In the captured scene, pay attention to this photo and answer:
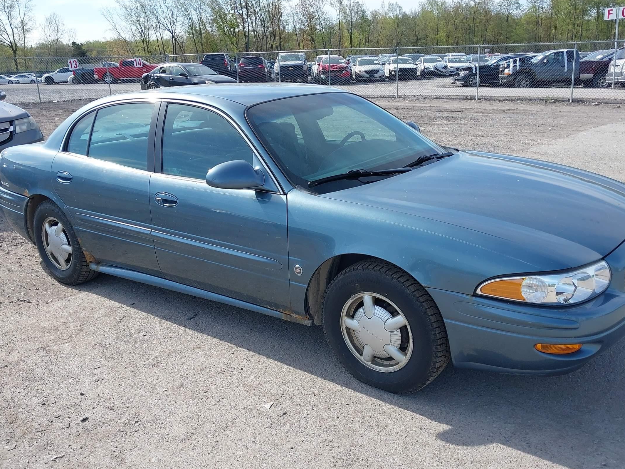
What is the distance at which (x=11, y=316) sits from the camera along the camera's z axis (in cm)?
452

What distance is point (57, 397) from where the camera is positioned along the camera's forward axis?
3.40 m

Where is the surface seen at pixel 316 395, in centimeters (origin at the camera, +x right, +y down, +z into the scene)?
(2, 88, 327)

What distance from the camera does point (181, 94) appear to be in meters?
4.17

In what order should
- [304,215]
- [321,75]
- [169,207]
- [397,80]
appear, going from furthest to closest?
[321,75] > [397,80] > [169,207] > [304,215]

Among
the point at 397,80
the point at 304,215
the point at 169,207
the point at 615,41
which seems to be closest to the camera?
the point at 304,215

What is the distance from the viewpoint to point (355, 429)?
2.95m

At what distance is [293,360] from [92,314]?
171 cm

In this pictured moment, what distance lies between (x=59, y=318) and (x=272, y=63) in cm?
2967

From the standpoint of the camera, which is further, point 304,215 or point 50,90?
point 50,90

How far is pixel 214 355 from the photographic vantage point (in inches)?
148

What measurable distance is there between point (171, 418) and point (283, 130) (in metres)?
1.83

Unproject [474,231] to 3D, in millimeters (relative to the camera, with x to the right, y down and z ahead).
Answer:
(774, -16, 2837)

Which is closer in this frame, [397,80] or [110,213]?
[110,213]

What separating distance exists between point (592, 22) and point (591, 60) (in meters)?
59.6

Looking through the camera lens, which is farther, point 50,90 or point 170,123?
point 50,90

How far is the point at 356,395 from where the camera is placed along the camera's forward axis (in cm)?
325

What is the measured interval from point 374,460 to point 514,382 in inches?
41.3

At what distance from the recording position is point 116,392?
11.2 ft

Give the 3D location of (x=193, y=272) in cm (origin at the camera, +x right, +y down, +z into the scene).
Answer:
(-77, 25, 394)

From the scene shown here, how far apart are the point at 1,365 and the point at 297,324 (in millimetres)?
1880

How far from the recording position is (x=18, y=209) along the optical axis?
5135mm

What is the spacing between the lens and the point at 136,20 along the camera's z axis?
80.1 meters
